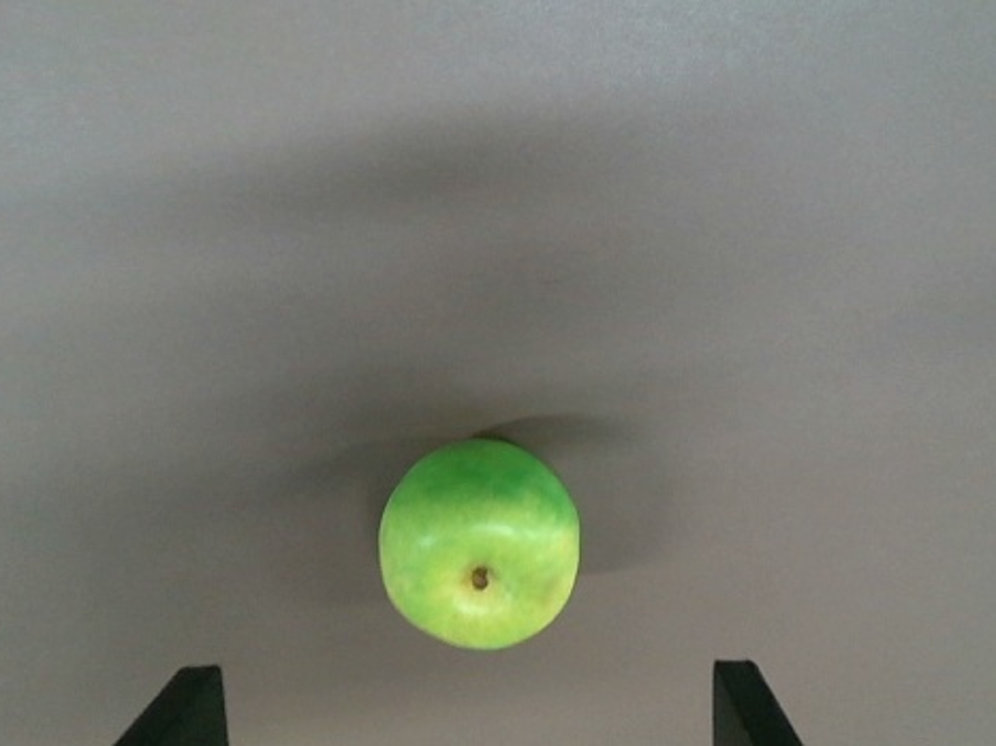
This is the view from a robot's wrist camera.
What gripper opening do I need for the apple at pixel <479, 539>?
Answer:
3.1 inches
